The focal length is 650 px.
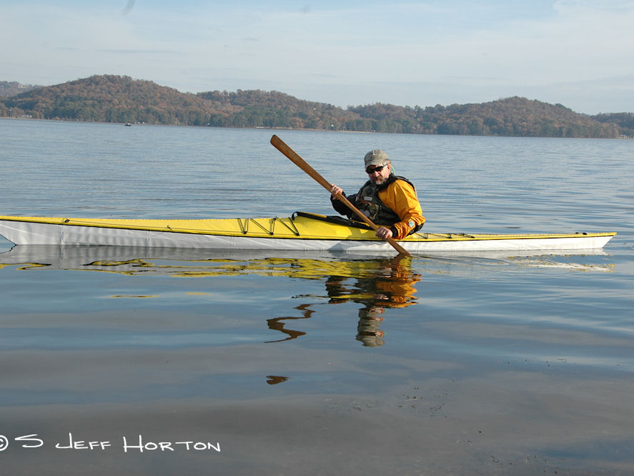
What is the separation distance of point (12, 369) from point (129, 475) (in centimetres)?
173

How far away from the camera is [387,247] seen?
9.37 m

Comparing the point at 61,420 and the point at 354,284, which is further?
the point at 354,284

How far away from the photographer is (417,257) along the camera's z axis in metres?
9.39

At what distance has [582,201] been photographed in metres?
19.5

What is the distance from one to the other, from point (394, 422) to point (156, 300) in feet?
11.4

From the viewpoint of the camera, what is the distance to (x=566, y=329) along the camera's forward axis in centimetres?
599

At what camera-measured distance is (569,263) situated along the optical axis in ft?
31.7

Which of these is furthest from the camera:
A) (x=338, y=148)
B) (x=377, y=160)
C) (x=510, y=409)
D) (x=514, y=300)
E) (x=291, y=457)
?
(x=338, y=148)

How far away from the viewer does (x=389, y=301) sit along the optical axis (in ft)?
22.6

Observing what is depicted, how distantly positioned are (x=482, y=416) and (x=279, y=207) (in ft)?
41.8

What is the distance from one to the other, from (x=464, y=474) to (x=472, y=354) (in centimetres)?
194

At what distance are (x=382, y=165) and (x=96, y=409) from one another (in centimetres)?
565

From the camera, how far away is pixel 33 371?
4.41 m

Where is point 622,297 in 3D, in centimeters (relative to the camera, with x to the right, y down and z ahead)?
(350, 68, 744)

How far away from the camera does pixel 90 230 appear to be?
893cm

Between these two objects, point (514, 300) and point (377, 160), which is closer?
point (514, 300)

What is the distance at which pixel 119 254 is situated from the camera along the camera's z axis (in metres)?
8.88

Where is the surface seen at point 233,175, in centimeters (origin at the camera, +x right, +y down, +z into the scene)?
(-334, -251, 2597)

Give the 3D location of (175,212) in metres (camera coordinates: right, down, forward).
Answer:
(-3.10, -0.55, 14.27)

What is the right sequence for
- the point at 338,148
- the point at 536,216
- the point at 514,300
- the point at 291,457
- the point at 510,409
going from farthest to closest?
1. the point at 338,148
2. the point at 536,216
3. the point at 514,300
4. the point at 510,409
5. the point at 291,457

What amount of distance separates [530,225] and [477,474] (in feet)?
37.0

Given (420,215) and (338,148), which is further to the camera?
(338,148)
